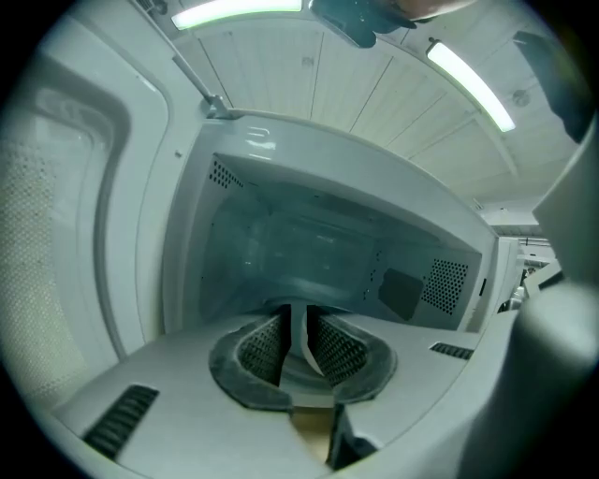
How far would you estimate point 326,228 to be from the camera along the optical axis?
340 millimetres

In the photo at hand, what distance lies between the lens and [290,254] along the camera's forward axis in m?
0.346

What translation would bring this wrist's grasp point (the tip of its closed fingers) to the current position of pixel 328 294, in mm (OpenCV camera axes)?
(67, 91, 240)

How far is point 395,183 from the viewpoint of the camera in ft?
0.266

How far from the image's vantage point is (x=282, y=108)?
6.186ft

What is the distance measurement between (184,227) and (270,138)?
8.0 cm

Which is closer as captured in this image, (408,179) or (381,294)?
(408,179)

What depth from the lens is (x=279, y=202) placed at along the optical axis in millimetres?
253

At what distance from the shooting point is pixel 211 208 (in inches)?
3.89

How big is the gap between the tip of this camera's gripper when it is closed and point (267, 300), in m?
0.158

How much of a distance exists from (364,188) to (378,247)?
0.288 meters

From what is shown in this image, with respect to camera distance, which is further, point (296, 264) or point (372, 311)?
point (296, 264)

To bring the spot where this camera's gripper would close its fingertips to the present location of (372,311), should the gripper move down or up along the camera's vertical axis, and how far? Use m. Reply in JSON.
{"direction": "down", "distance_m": 0.102}

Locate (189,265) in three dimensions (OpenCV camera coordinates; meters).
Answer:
(-0.081, 0.020, 0.088)

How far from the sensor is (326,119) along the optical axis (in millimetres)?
1952

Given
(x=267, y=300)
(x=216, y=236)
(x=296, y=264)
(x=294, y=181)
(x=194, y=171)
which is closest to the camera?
(x=194, y=171)

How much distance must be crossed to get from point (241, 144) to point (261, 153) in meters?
0.016

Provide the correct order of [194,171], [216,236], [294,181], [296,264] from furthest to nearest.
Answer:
1. [296,264]
2. [216,236]
3. [294,181]
4. [194,171]

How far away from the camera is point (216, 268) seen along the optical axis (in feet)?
0.469

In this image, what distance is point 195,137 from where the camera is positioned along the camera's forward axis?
62mm

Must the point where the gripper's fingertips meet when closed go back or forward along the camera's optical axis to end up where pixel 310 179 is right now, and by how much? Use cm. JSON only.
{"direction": "back", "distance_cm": 2.0}

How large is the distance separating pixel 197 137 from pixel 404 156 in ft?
10.767

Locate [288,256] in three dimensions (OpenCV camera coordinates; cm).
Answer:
(-2.8, 4.5, 34.6)

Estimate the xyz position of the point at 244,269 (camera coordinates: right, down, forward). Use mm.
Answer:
(-118, 67, 287)

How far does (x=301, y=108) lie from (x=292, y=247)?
2.607m

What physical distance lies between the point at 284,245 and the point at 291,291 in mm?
110

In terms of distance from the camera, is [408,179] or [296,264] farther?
[296,264]
